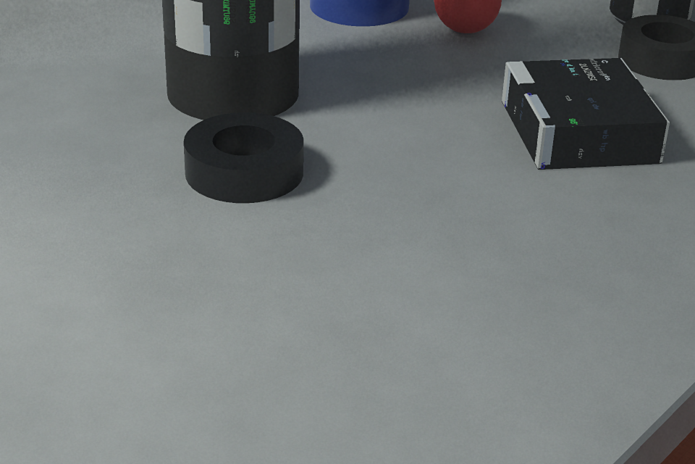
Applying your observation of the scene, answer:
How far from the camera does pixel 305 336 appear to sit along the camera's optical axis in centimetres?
54.6

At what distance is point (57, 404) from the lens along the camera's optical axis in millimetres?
505

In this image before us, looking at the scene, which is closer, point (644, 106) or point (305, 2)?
point (644, 106)

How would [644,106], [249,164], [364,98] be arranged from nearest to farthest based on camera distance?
[249,164], [644,106], [364,98]

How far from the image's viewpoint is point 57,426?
0.494m

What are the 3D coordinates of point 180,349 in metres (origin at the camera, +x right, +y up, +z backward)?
(-0.070, -0.049, -0.536)

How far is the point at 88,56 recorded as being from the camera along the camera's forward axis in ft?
2.536

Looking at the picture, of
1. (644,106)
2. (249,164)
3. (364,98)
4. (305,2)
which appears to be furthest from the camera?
(305,2)

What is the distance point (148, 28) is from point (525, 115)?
0.261 metres

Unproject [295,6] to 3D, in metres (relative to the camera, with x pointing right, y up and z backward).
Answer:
(-0.028, 0.123, -0.697)

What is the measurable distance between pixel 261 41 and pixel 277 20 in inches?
0.56

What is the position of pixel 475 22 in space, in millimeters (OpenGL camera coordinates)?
(80, 131, -797)

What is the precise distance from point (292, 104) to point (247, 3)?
0.247 ft

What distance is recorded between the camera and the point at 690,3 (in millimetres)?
823

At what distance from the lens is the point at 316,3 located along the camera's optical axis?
0.831 metres

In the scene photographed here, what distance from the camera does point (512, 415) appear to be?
507mm

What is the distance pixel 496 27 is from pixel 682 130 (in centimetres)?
16.2

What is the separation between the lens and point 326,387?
20.40 inches

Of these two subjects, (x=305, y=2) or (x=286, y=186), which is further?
(x=305, y=2)

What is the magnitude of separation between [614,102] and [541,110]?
4.2 cm

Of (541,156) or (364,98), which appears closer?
(541,156)

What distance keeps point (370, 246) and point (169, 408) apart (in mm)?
145

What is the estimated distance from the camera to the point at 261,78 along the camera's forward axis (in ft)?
2.287
